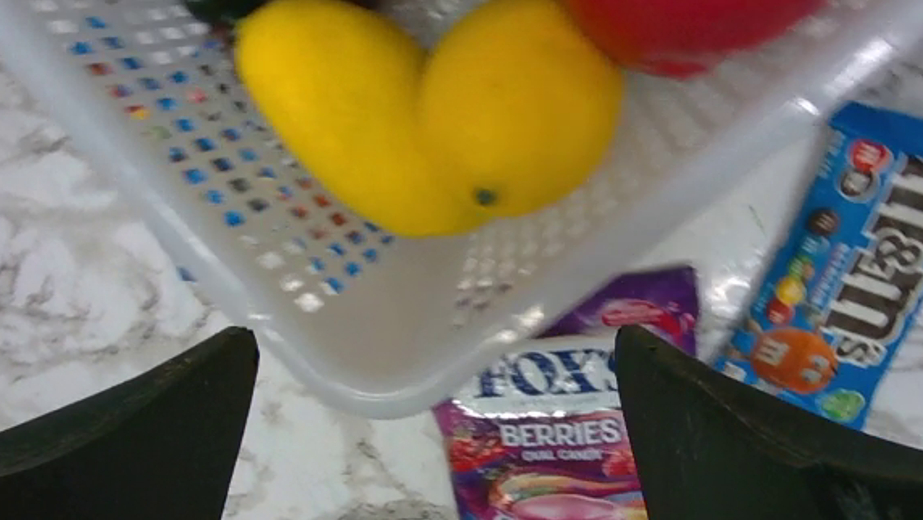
**If a gripper meant to grasp the leftmost of the blue packet @ <875, 234> or the round yellow fruit @ <520, 100> in the image slipped onto the other one, which did it end up grasping?**
the blue packet

**Would turning the camera right swing it away from or toward the blue packet @ <875, 234>?**
toward

